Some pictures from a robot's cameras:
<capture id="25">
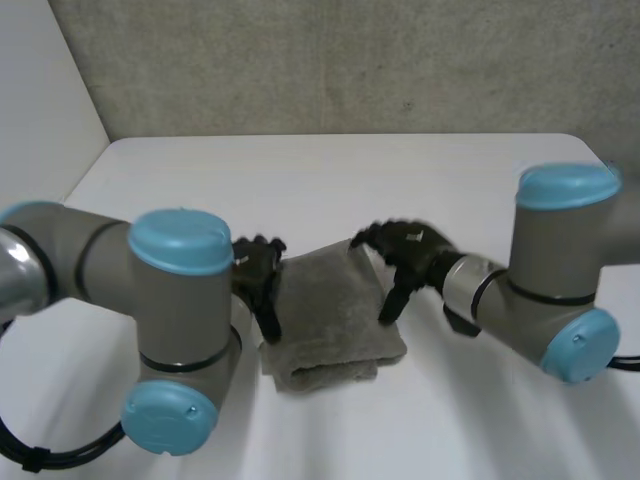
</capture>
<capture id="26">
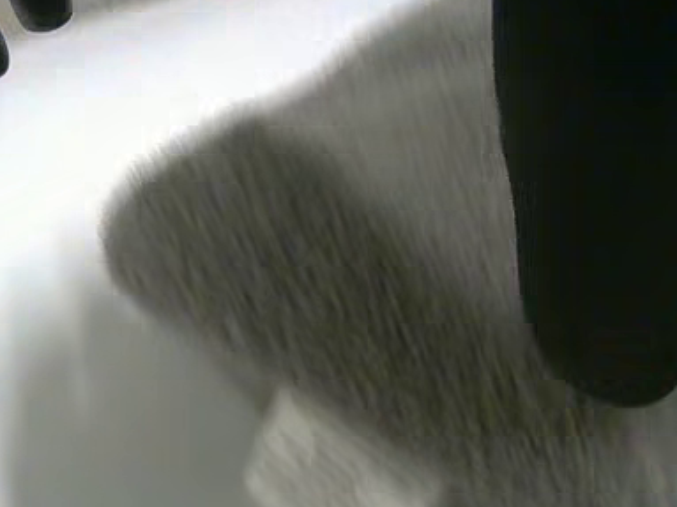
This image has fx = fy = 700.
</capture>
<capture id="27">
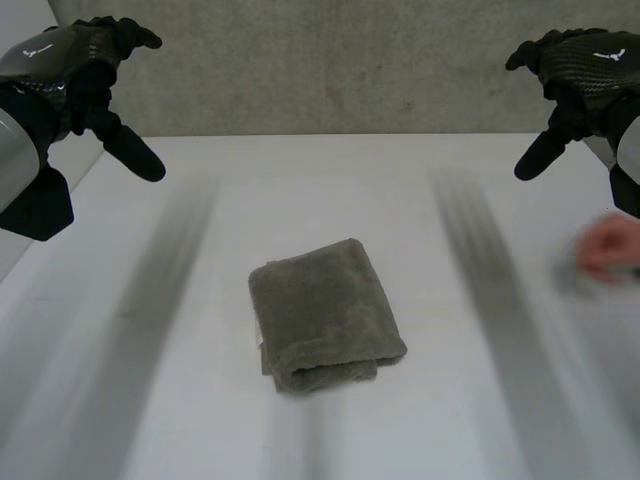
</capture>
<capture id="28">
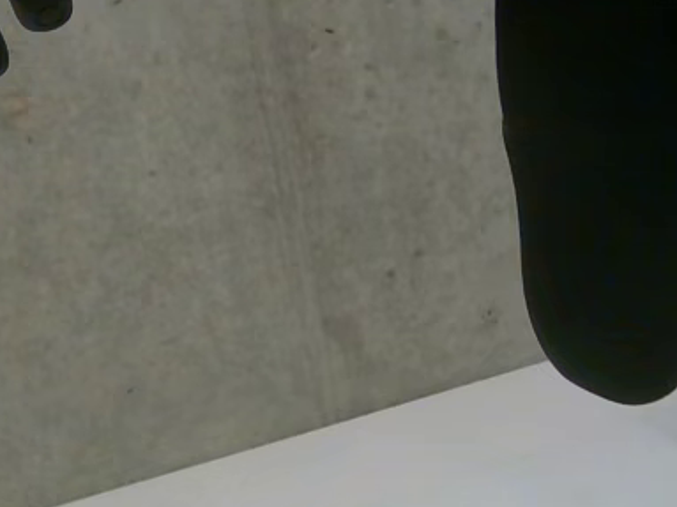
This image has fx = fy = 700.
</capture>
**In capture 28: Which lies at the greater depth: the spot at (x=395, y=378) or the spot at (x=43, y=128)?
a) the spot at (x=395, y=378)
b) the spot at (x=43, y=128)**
a

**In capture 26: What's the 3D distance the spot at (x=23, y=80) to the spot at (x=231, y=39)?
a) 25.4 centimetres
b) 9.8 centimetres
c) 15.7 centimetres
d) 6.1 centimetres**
c

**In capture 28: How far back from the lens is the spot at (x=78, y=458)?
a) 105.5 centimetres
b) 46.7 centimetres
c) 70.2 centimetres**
c

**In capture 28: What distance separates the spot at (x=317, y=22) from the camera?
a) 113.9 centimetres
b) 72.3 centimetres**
b

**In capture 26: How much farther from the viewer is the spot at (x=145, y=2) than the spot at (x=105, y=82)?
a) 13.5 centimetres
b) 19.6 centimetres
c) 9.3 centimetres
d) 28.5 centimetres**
b

